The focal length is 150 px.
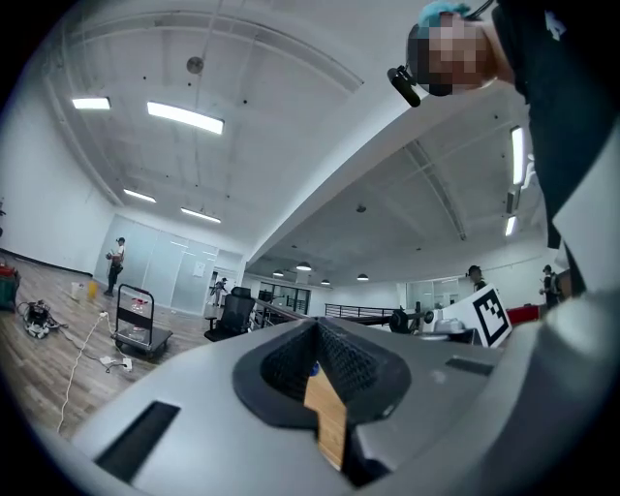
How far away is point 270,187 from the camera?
136.35 inches

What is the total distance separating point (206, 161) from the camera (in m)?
2.665

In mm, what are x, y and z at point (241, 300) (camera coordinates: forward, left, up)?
(2095, 1113, -863)

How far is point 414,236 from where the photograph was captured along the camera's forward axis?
4.434 meters

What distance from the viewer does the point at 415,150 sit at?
72.15 inches

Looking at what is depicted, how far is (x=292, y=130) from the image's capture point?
2038 mm

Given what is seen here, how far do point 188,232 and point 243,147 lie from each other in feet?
11.754

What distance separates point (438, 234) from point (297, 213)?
497.4 cm

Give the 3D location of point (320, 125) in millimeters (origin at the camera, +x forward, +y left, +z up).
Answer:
(1915, -121, 1901)

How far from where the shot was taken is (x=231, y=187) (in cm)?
353.2

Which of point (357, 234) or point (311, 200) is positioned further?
point (357, 234)

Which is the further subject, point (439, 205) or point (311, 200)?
point (439, 205)

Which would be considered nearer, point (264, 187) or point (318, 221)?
point (264, 187)

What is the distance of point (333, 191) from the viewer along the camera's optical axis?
1.346 meters

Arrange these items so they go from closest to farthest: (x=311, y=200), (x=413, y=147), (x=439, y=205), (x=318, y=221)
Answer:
1. (x=311, y=200)
2. (x=413, y=147)
3. (x=439, y=205)
4. (x=318, y=221)

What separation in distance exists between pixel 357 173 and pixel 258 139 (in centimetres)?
222.3

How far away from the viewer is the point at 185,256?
3846 mm

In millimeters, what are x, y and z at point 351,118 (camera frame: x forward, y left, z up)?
(1741, -578, 1910)

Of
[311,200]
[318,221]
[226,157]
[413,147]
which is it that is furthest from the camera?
[318,221]

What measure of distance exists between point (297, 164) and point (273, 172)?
63.9cm

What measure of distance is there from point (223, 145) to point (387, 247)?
234.33 inches

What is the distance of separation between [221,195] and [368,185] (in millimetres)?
4052

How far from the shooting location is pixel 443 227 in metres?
3.632
